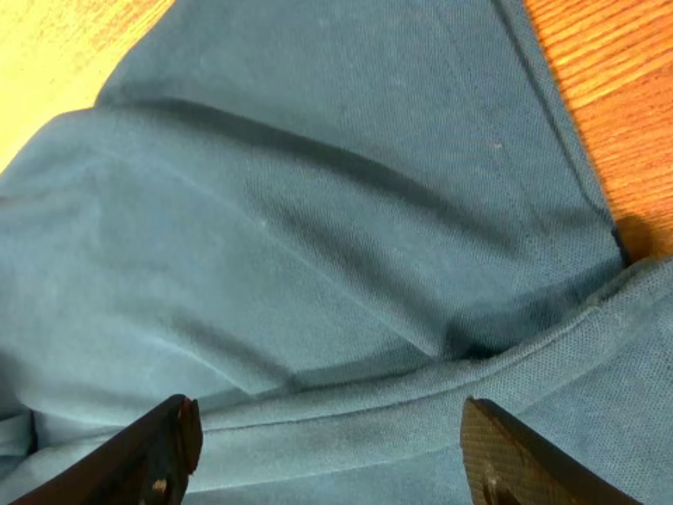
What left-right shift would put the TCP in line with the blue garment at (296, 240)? 1.8 cm to the left
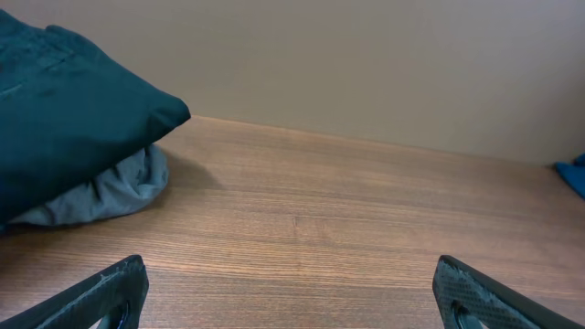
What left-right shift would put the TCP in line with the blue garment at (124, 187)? 17.2 cm to the left
